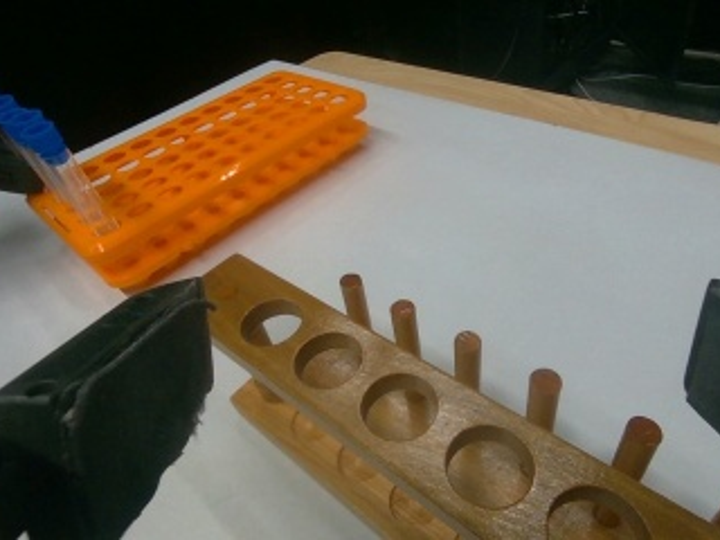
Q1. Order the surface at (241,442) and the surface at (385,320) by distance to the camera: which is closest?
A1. The surface at (241,442)

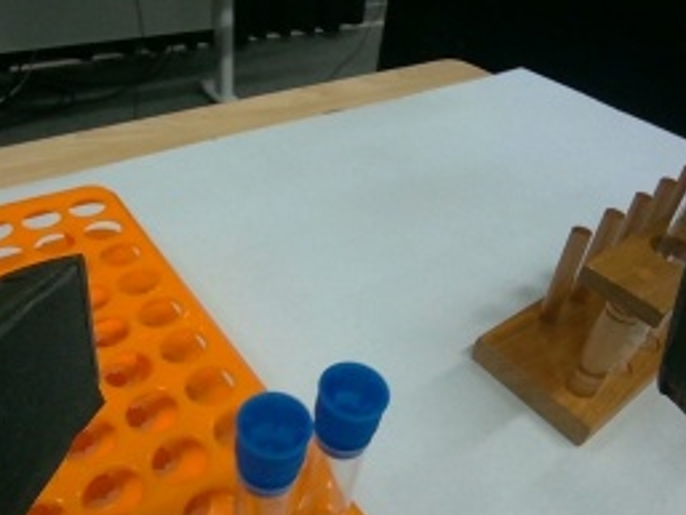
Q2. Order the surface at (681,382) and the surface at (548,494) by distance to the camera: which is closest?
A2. The surface at (681,382)

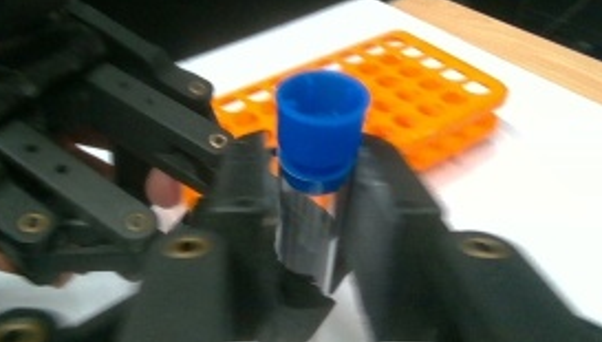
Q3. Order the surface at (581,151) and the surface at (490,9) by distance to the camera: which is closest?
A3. The surface at (581,151)

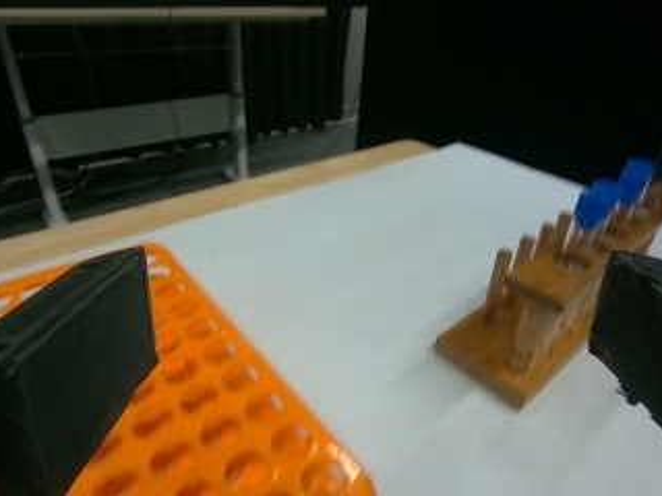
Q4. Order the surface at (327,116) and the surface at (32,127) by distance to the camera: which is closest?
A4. The surface at (32,127)

